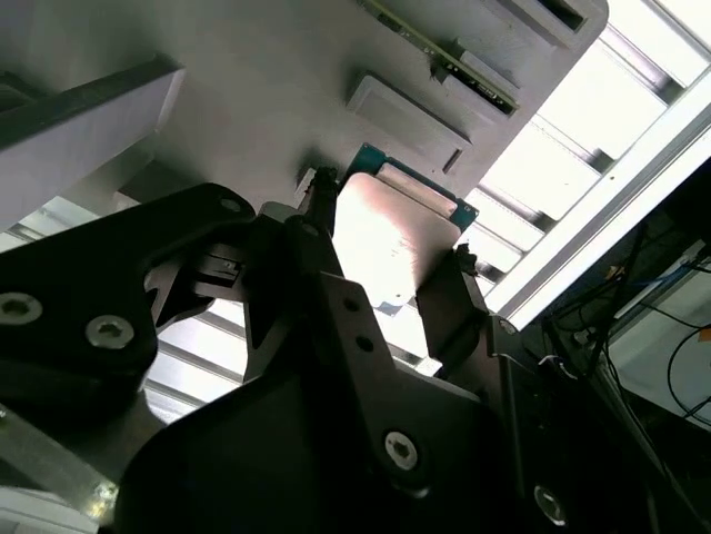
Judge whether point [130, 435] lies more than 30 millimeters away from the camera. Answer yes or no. yes
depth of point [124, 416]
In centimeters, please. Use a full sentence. The z-distance from the camera to point [124, 416] is 6.4 centimeters.
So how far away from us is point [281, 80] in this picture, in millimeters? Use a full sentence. Along the camera's viewing axis, point [281, 80] is 193 millimeters out.
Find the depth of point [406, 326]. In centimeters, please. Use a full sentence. Point [406, 326] appears at a camera distance of 27.8 centimeters.
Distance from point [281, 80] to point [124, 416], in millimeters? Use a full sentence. A string stretched from point [124, 416] to point [281, 80] would measure 165 millimeters.
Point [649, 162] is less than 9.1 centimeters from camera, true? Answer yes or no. no
